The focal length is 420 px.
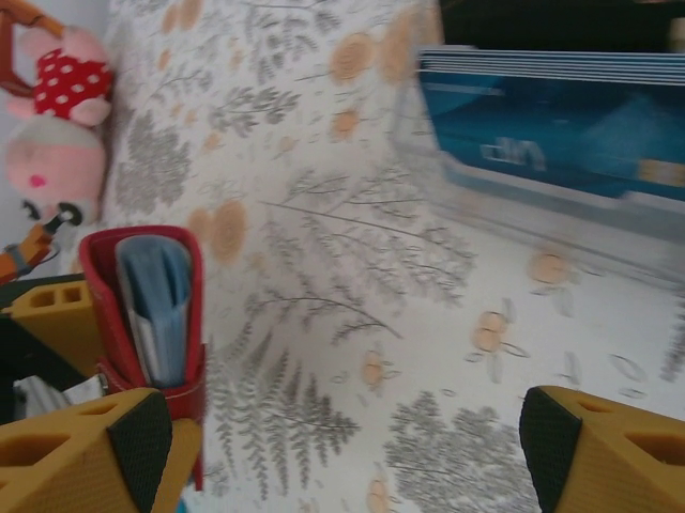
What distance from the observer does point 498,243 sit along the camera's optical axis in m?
0.170

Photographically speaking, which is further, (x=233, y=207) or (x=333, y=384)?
(x=233, y=207)

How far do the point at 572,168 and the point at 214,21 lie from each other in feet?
1.052

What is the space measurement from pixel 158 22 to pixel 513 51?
0.411 m

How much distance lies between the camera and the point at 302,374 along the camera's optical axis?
0.236 meters

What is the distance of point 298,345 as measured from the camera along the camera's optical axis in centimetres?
24.1

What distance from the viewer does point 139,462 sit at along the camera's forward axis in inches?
3.23

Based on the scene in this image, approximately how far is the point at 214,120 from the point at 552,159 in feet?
0.873

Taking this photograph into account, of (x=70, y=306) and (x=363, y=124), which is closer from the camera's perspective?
(x=70, y=306)

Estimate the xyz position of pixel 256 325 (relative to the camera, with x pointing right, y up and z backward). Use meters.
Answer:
(-0.055, -0.044, -0.268)

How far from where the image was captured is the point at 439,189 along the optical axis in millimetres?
190

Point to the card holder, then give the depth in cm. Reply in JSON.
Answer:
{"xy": [145, 310], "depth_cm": 14.4}

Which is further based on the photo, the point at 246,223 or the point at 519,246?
the point at 246,223

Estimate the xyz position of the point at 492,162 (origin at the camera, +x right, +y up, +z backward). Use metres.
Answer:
(0.053, 0.033, -0.148)

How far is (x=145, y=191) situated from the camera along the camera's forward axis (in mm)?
397

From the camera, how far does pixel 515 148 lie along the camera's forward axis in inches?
5.39

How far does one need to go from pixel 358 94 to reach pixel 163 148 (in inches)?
9.00

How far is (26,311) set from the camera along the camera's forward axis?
0.187m
